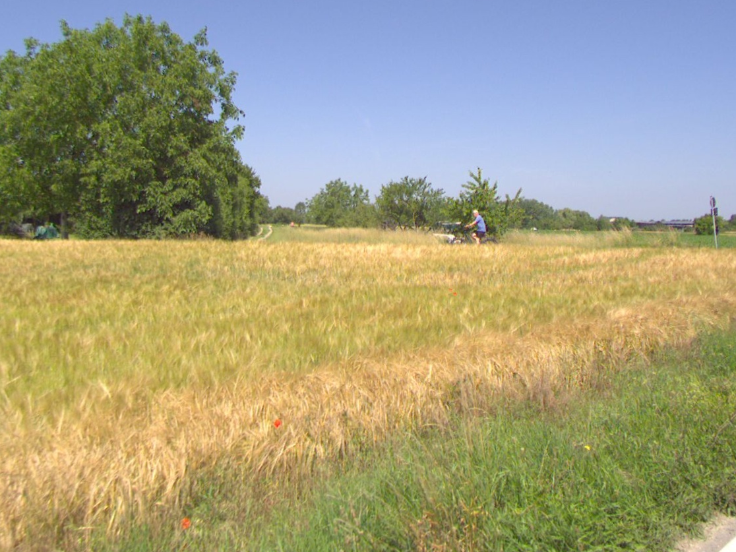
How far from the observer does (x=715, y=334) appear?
7.49 meters

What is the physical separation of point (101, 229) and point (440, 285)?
756 inches

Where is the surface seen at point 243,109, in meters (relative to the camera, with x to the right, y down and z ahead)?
(-5.98, -7.66, 30.62)

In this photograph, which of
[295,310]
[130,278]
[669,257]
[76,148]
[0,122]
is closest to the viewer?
[295,310]

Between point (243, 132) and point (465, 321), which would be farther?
point (243, 132)

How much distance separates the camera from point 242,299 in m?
12.5

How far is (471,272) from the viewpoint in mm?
16532

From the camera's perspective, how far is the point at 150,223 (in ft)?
91.5

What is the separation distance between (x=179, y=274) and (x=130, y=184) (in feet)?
43.3

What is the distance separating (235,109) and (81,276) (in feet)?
57.1

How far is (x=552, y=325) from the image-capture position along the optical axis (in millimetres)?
7887

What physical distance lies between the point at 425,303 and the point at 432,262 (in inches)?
262

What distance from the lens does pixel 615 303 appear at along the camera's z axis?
32.5 feet

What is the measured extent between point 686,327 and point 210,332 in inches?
235

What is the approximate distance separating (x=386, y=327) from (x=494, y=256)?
437 inches

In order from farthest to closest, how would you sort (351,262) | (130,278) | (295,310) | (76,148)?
(76,148), (351,262), (130,278), (295,310)

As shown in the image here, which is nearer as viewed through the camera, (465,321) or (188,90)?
(465,321)

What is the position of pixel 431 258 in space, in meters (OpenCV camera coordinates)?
(1.77, -0.49, 18.53)

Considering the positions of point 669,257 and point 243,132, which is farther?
point 243,132

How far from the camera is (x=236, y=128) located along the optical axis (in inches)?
1148

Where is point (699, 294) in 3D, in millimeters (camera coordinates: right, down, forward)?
(5242, 262, 10912)

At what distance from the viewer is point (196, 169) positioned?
92.2 feet

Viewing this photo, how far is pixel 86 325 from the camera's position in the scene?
9748mm
